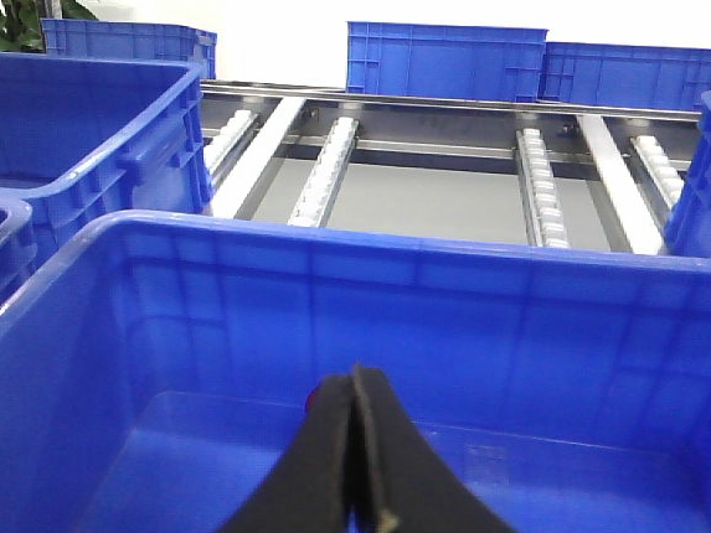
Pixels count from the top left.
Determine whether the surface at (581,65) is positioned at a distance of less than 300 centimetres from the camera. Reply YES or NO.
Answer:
YES
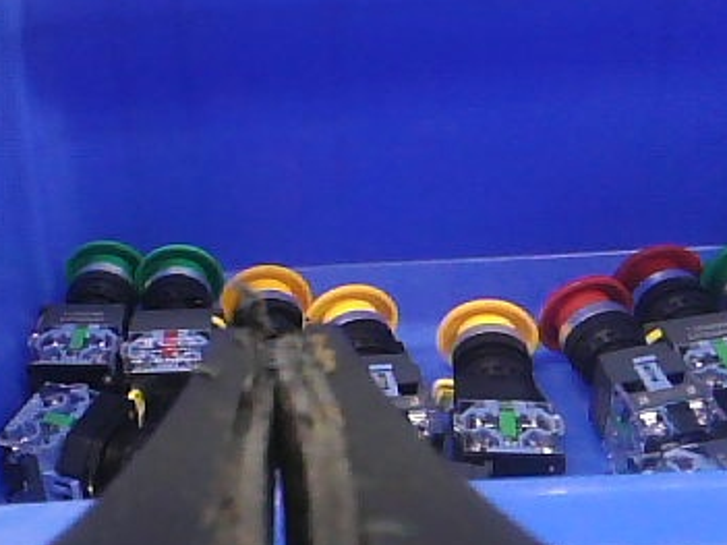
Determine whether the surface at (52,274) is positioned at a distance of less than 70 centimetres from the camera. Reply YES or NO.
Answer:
YES
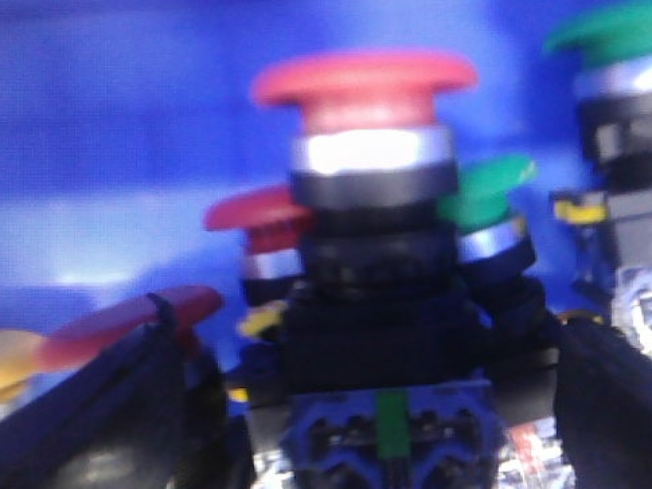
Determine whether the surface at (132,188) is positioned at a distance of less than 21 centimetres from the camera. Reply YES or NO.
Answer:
YES
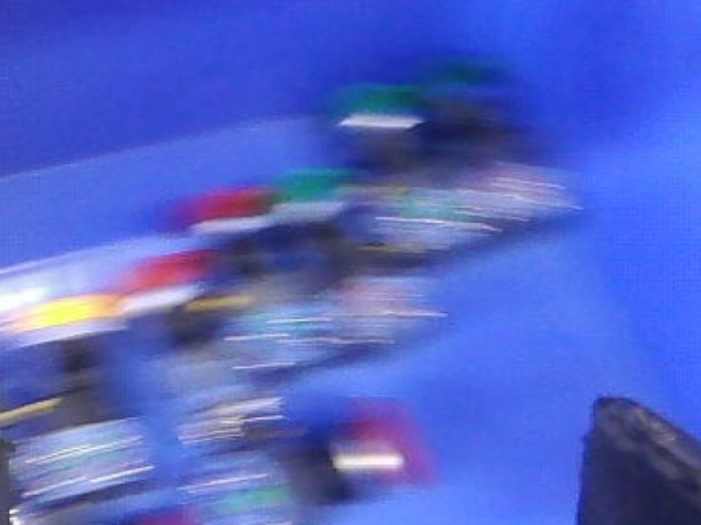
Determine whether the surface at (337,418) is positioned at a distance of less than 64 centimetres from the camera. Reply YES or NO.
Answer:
YES
